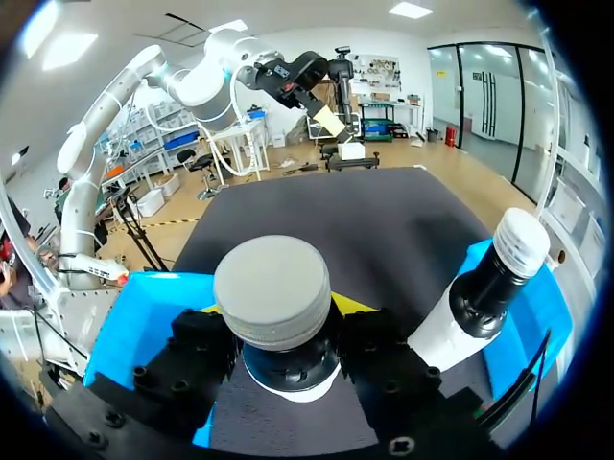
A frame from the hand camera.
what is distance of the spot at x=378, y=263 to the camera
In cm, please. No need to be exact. Roughly 30 cm
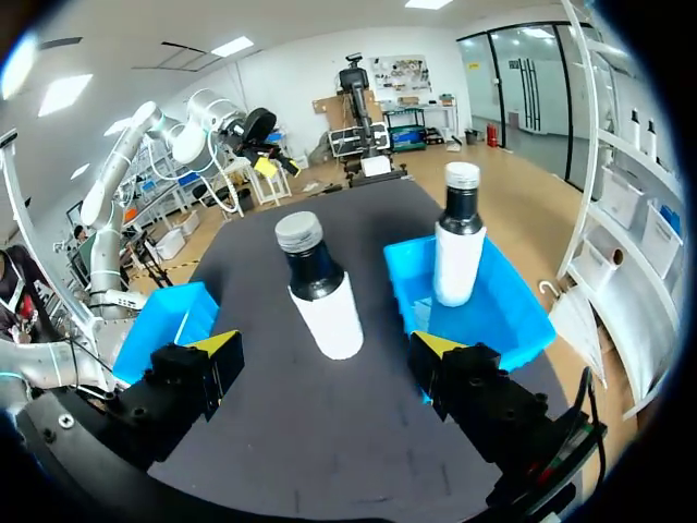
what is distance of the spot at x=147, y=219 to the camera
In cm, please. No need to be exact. Roughly 365 cm
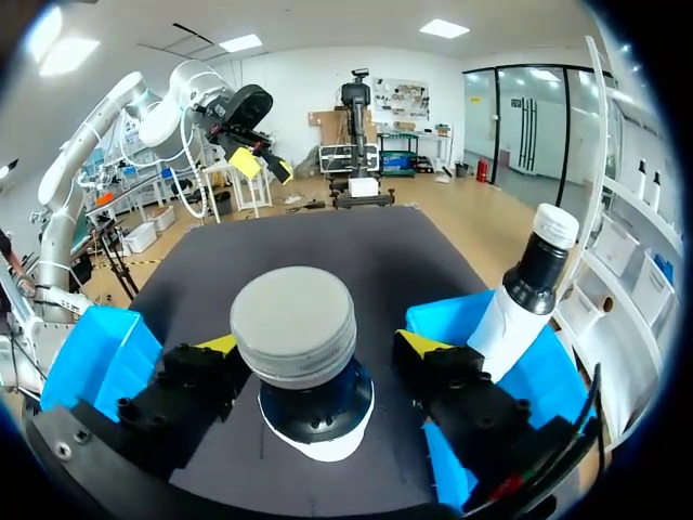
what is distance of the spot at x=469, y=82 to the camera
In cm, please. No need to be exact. Roughly 288 cm
